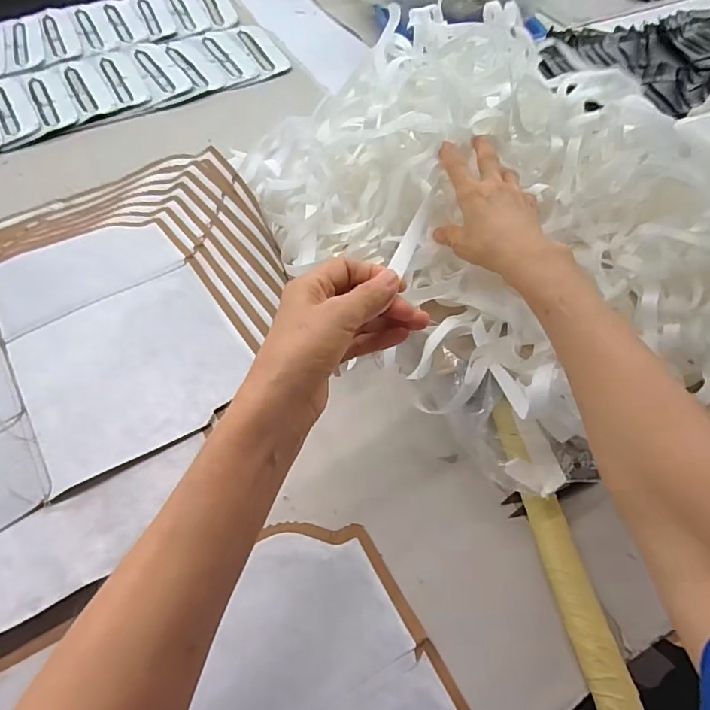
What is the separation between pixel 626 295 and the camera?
43.9cm

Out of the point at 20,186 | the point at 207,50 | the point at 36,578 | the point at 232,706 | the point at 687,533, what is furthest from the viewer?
the point at 207,50

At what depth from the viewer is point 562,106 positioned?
1.674 feet

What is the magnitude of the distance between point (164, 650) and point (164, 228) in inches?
18.71

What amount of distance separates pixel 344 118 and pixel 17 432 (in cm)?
45.5

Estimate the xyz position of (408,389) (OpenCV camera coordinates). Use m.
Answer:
(0.051, 0.034, 0.461)

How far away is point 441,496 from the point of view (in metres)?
0.406

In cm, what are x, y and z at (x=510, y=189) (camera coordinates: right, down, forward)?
(13.3, -14.3, 41.1)

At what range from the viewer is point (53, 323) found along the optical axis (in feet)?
1.587

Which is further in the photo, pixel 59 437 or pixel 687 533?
pixel 59 437

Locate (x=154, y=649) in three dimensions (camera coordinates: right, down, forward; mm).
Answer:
(-89, 131, 212)

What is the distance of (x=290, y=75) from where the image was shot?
0.830 m

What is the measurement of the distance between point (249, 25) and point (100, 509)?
0.953m

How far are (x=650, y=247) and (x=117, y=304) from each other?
20.34 inches

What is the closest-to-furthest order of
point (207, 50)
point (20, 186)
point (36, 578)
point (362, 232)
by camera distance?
1. point (36, 578)
2. point (362, 232)
3. point (20, 186)
4. point (207, 50)

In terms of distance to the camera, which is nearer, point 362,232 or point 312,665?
point 312,665

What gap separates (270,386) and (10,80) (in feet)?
3.035

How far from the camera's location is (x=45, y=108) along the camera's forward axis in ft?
2.513

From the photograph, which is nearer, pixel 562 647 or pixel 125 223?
pixel 562 647

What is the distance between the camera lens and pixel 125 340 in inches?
18.43

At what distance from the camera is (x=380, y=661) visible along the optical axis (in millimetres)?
335

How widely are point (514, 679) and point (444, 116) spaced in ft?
1.574

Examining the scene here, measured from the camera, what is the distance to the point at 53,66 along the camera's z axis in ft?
2.785
